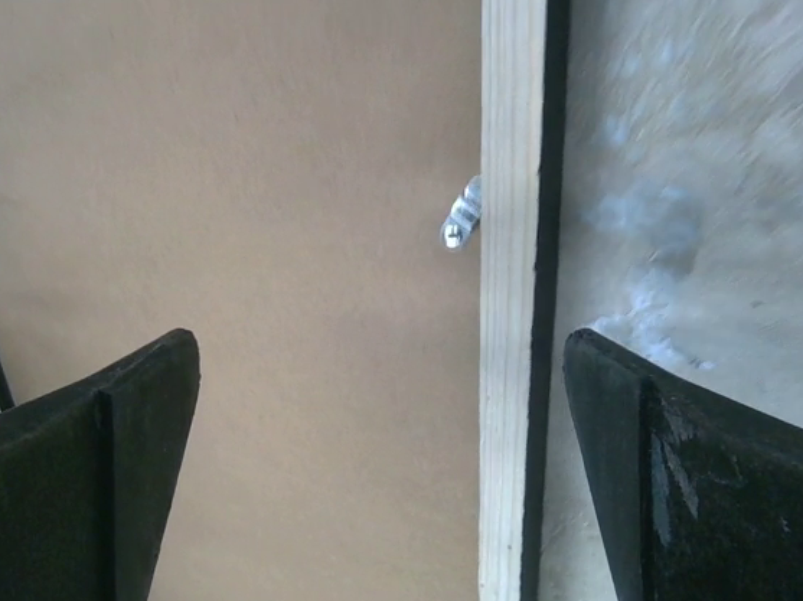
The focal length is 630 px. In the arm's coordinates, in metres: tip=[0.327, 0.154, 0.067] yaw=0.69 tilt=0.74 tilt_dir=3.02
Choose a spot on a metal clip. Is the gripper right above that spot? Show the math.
Metal clip: pixel (459, 225)
Going straight down, the gripper lands at: (476, 272)
Error right in the image ~ -0.007 m
Error up in the image ~ 0.014 m
Image right, in the arm's axes = (cos(yaw), sin(yaw)) = (cos(0.69), sin(0.69)) = (0.771, 0.637)
Image up, in the arm's axes = (-sin(yaw), cos(yaw)) = (-0.637, 0.771)
Move = error right * image right + error up * image up = -0.007 * (0.771, 0.637) + 0.014 * (-0.637, 0.771) = (-0.014, 0.006) m
Target = tip + move = (0.327, 0.154) + (-0.014, 0.006) = (0.313, 0.160) m
Distance to move = sqrt((-0.014)**2 + 0.006**2) = 0.015 m
Lined up (within 0.02 m)? 0.015 < 0.02, so yes
